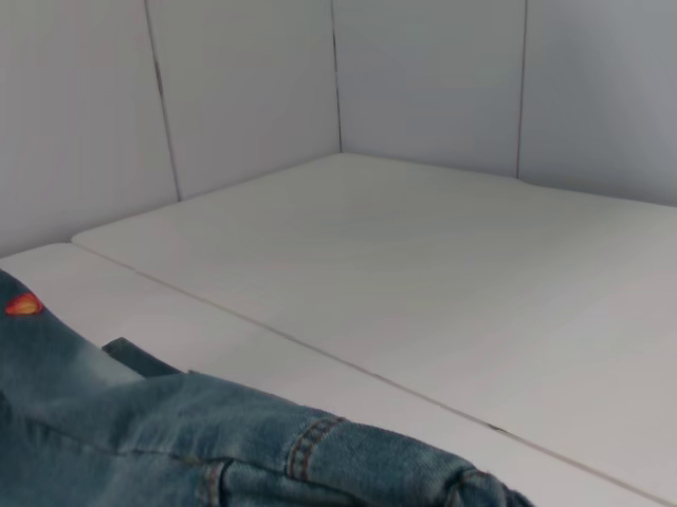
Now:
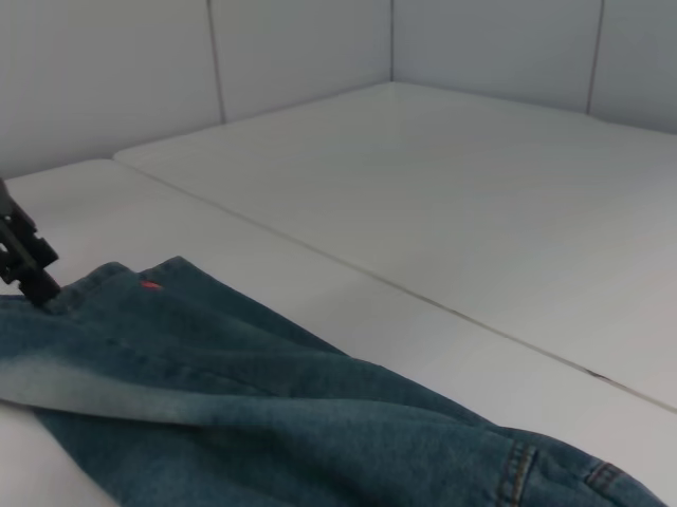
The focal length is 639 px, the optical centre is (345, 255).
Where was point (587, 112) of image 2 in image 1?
[516, 176]
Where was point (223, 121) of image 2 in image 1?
[179, 199]
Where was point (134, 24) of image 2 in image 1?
[89, 116]
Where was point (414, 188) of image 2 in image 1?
[351, 257]
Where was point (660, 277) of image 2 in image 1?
[563, 332]
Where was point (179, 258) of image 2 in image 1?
[124, 337]
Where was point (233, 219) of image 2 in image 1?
[179, 295]
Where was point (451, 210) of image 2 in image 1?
[383, 277]
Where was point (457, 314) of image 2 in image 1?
[378, 377]
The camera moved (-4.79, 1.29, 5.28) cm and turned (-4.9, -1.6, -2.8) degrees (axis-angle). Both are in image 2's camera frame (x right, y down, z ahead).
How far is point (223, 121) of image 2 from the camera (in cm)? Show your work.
Match in image 1: (179, 199)
Lens distortion: small
With the camera's turn undone = (179, 199) rotated by (4.9, 1.6, 2.8) degrees = (200, 136)
Parallax in x = 200 - 223 = -23 px
Pixels from centre = 200 - 345 = -145 px
Depth = (focal length × move right - pixels from centre × move ahead) / parallax = (639 × (-4.79) - (-145) × 5.28) / (-23) = (-3060.81 - (-765.6)) / (-23) = -2295.21 / (-23) = 99.8 cm
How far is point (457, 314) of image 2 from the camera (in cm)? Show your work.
Match in image 1: (378, 377)
Lens distortion: small
With the camera's turn undone = (378, 377) rotated by (4.9, 1.6, 2.8) degrees = (391, 323)
Parallax in x = 391 - 457 = -66 px
Pixels from centre = 391 - 345 = 46 px
Depth = (focal length × move right - pixels from centre × move ahead) / parallax = (639 × (-4.79) - 46 × 5.28) / (-66) = (-3060.81 - 242.88) / (-66) = -3303.69 / (-66) = 50.1 cm
